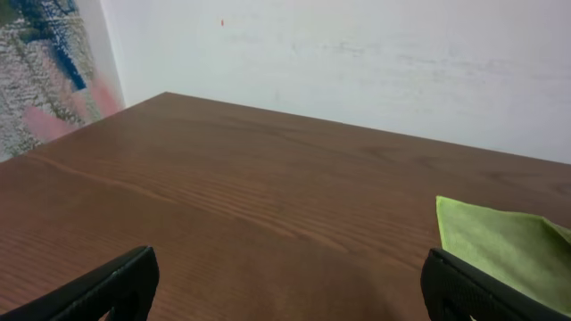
1. How big is the sideways gap from the hand to the green cloth located at (510, 243), and which way? Tell me briefly.
Just about 26.5 centimetres right.
2. Please estimate how far the green cloth located at (510, 243) lies ahead of the gripper tips along its pointing axis. Tell me briefly.
Roughly 19.2 centimetres.
